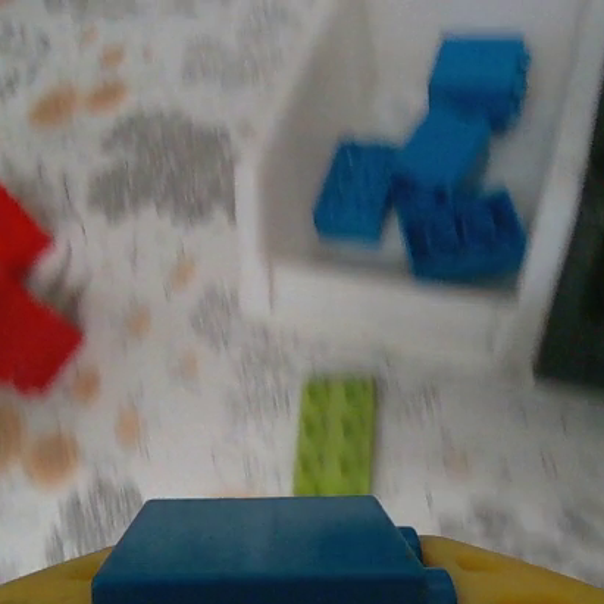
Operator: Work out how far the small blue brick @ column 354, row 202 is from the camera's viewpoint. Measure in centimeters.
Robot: 26.8
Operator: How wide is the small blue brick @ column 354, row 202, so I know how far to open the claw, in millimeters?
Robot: 32
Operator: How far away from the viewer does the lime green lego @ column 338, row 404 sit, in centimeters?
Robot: 24.6
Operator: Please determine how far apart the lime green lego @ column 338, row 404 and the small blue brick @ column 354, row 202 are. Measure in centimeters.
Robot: 9.6
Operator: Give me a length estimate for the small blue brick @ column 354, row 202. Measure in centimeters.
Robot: 5.0
